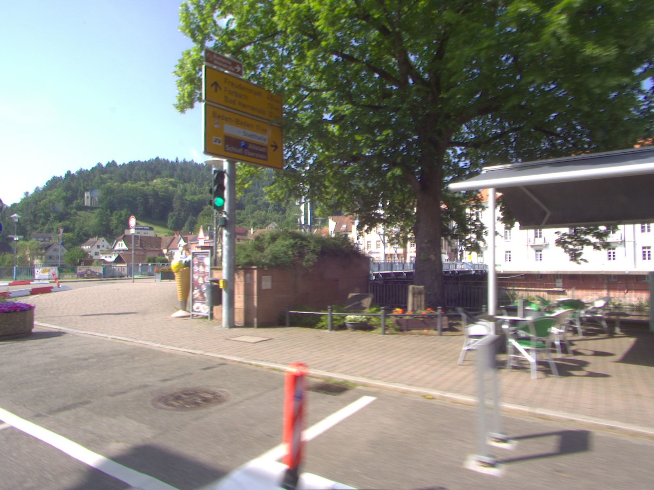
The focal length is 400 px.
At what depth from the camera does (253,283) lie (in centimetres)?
941

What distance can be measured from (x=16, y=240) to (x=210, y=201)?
26.3 metres

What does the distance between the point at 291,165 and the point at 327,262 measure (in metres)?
4.15

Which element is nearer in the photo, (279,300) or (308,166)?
(279,300)

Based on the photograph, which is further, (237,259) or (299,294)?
(299,294)

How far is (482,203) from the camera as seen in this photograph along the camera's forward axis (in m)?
13.0

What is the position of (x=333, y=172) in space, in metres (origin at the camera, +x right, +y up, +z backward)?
(0.21, 2.22, -12.85)

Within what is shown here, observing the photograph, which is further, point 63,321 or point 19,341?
point 63,321

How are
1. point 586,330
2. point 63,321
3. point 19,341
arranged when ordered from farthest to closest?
point 63,321 > point 586,330 > point 19,341

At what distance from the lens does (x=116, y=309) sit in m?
12.0

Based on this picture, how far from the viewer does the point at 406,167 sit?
10784 millimetres

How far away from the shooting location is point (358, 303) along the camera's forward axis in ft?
32.3

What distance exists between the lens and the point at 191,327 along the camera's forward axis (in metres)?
9.14

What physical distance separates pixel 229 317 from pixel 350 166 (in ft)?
17.8

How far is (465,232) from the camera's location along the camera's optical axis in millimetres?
12192

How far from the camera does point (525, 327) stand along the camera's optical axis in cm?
624

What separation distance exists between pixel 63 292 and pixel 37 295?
834 mm

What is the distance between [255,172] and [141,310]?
509 cm

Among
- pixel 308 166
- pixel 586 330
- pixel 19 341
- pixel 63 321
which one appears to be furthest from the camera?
pixel 308 166

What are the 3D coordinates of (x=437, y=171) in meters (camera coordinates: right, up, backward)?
(3.05, 1.93, -10.95)

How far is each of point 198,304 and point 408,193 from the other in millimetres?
8439

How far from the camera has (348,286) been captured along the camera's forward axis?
1247 centimetres

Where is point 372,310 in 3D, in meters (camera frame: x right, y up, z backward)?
(1.09, -1.49, -9.39)
